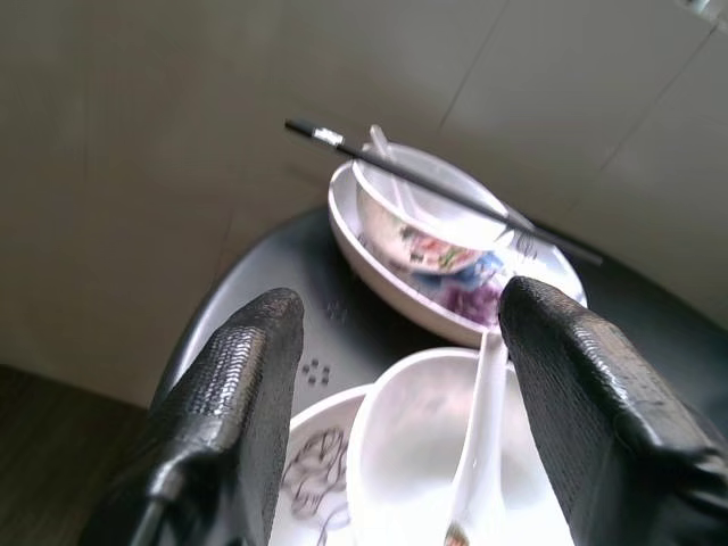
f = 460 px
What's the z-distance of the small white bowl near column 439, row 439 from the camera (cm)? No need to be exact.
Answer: 19
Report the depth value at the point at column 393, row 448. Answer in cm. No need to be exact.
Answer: 18
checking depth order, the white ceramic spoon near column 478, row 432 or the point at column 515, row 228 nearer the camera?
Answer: white ceramic spoon near column 478, row 432
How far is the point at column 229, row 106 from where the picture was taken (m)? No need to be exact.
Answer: 0.50
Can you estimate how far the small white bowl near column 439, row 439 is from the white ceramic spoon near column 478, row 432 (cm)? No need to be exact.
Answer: 2
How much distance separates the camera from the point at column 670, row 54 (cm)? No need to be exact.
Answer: 44
